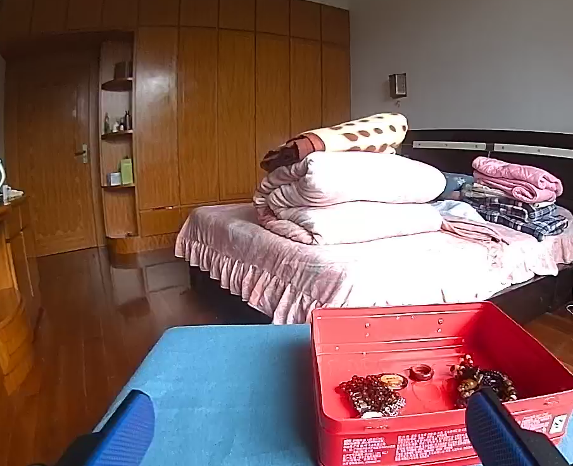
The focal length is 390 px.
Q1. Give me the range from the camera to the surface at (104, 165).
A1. 326.0 cm.

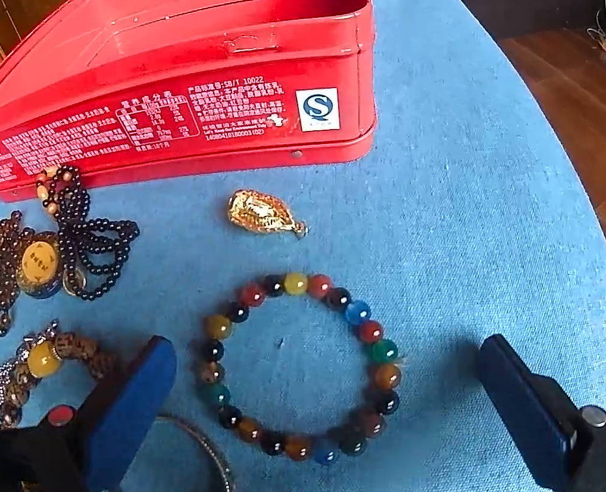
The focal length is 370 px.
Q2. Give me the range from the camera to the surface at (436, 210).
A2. 13.5 cm.

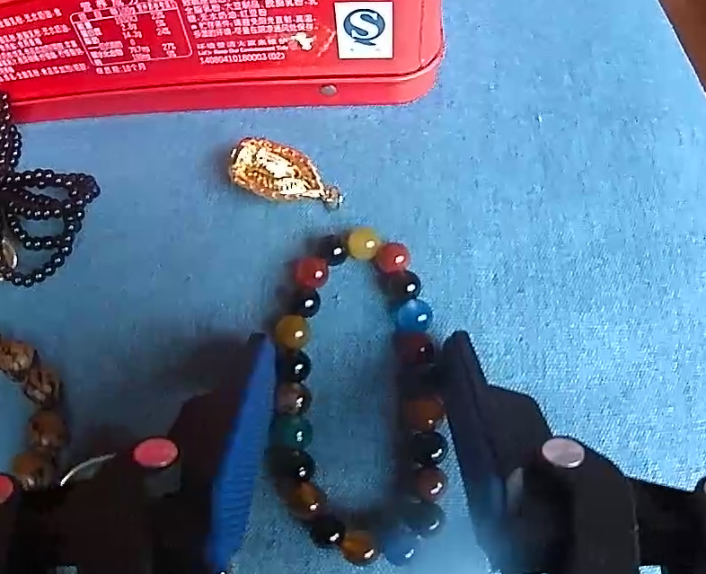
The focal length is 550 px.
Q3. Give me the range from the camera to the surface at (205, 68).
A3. 14.6 cm.

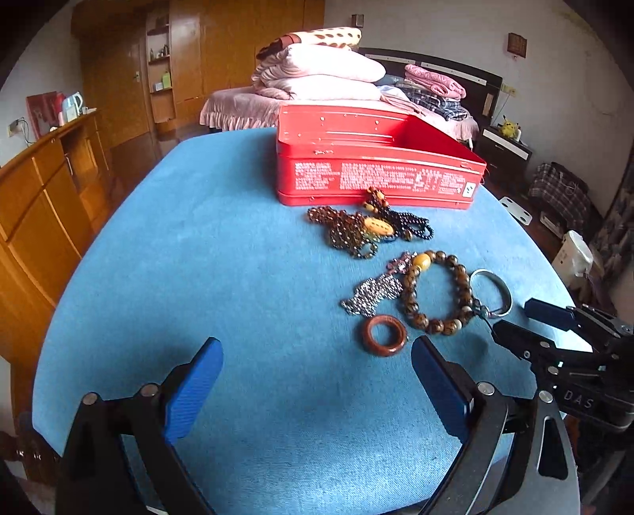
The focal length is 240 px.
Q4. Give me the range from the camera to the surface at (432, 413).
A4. 11.1 cm.

